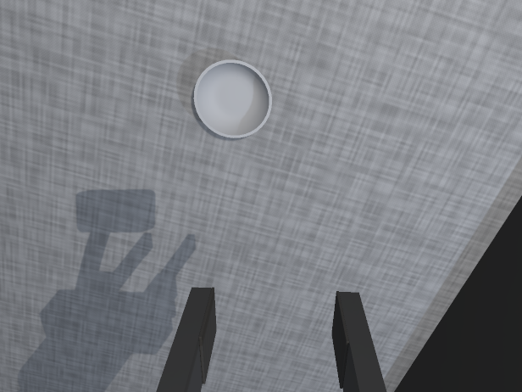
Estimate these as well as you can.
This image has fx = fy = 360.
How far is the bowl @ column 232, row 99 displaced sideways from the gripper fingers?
Left 2.1 in.
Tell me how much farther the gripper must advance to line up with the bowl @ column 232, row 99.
12.3 in.
